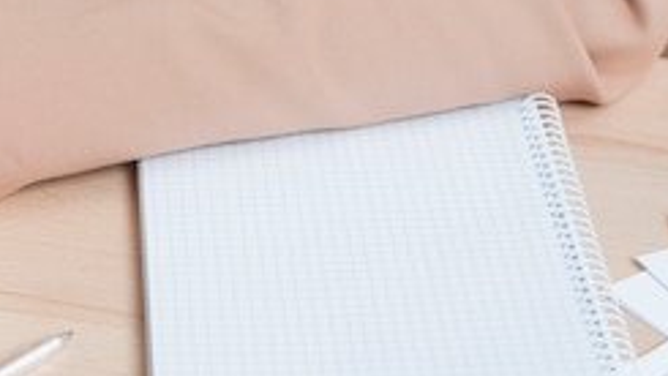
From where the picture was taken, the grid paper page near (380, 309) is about 980 mm away.
